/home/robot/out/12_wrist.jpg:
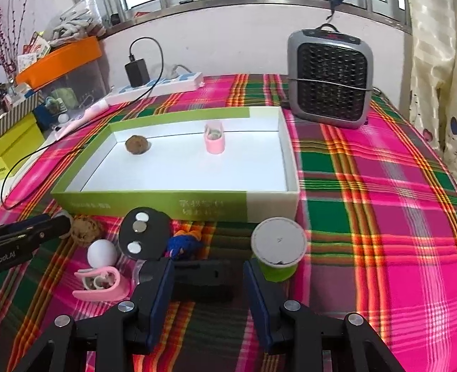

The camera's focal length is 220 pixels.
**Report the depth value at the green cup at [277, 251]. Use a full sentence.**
The camera's distance to the green cup at [277, 251] comes out to 12.0 centimeters.

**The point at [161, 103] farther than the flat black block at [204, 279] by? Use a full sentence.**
In this image, the point at [161, 103] is behind the flat black block at [204, 279] by roughly 28.4 centimeters.

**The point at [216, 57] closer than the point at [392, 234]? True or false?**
False.

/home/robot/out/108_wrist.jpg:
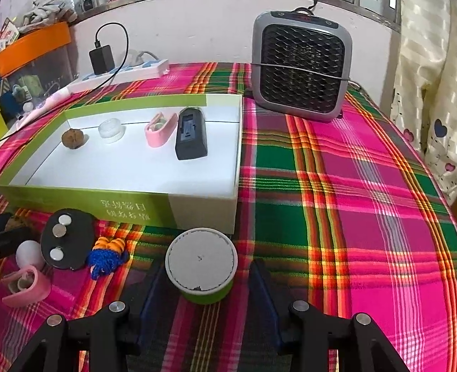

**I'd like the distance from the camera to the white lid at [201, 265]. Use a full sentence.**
The estimated depth of the white lid at [201, 265] from the camera is 9.4 centimeters.

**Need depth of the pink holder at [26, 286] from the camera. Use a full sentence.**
Measured from the camera, the pink holder at [26, 286] is 9.0 centimeters away.

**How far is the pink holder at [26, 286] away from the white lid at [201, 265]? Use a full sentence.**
The segment joining the pink holder at [26, 286] and the white lid at [201, 265] has a length of 13.1 centimeters.

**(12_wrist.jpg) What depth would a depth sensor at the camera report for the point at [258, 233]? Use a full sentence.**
The camera's distance to the point at [258, 233] comes out to 12.9 centimeters.

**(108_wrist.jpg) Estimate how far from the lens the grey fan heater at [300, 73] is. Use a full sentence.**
The distance from the camera to the grey fan heater at [300, 73] is 21.7 centimeters.

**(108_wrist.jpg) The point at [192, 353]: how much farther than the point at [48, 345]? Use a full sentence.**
The camera's distance to the point at [192, 353] is greater than its distance to the point at [48, 345] by 5.0 centimeters.

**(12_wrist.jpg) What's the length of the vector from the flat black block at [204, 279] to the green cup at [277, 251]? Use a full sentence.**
A string stretched from the flat black block at [204, 279] to the green cup at [277, 251] would measure 4.6 centimeters.

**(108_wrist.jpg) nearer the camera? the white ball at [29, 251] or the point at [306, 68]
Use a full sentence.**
When the white ball at [29, 251] and the point at [306, 68] are compared by distance to the camera, the closer is the white ball at [29, 251].

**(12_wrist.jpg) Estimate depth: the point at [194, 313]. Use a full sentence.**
The point at [194, 313] is at a depth of 12.3 centimeters.

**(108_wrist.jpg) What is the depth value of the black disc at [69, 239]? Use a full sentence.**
The z-distance from the camera to the black disc at [69, 239] is 11.5 centimeters.

